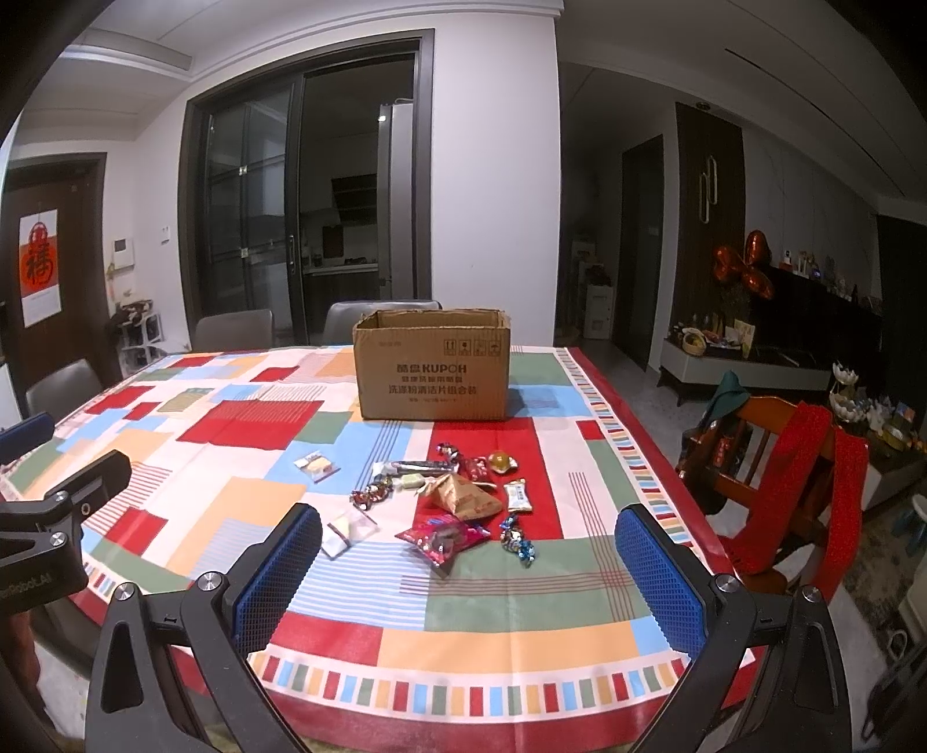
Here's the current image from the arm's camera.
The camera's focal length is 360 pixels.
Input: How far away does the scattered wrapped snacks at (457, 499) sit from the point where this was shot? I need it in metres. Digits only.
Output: 0.349
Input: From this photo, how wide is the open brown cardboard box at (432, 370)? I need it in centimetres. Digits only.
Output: 23.3
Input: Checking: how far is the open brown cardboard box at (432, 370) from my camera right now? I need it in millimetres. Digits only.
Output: 526
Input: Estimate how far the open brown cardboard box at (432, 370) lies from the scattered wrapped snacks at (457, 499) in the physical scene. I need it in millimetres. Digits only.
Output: 231
